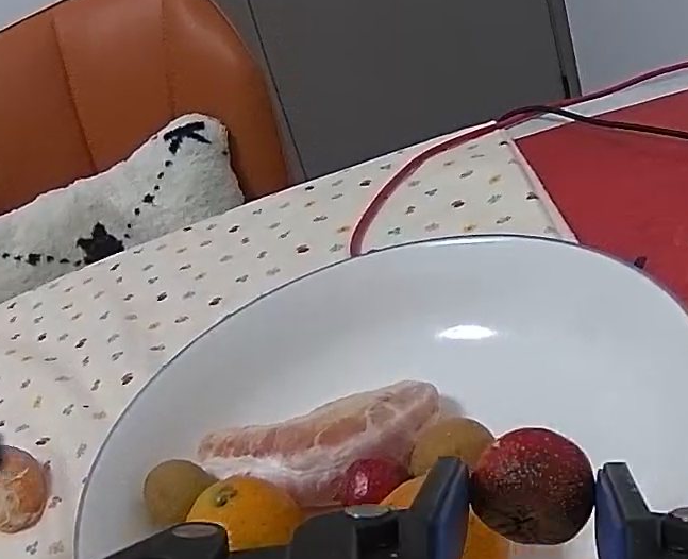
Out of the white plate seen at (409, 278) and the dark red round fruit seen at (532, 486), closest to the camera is the dark red round fruit.
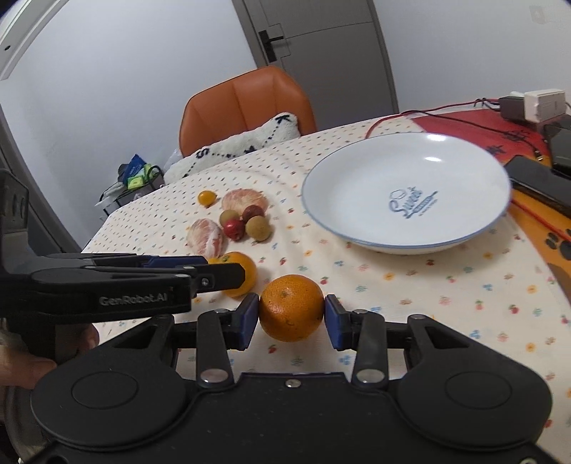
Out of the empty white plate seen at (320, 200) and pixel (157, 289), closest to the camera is pixel (157, 289).
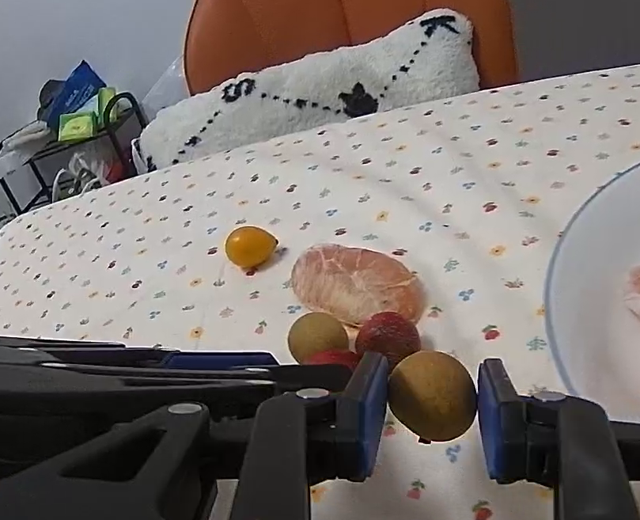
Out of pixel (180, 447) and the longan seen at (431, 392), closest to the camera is pixel (180, 447).
